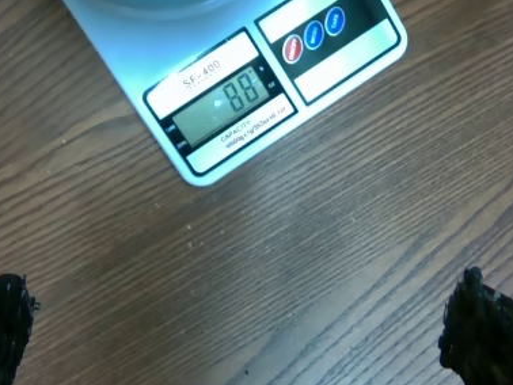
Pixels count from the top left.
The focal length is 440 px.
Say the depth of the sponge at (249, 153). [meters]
No sponge visible.
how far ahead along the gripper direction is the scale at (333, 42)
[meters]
0.178
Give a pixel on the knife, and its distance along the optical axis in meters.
Can't see any knife.
